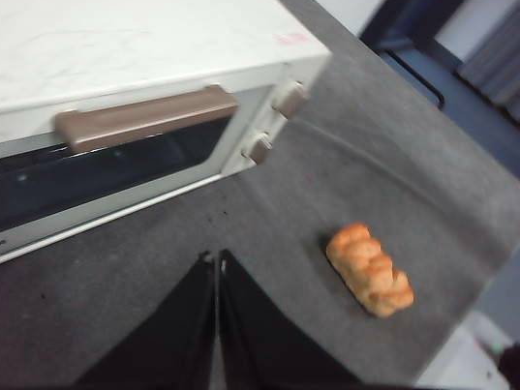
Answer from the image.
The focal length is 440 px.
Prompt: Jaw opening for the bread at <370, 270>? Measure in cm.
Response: About 5.9 cm, judging by the image.

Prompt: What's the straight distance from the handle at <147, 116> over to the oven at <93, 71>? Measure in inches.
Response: 1.7 in

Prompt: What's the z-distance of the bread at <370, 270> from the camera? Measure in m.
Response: 0.482 m, roughly.

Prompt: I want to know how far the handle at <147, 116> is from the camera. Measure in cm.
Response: Its depth is about 28.4 cm.

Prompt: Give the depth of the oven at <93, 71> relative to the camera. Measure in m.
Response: Approximately 0.278 m.

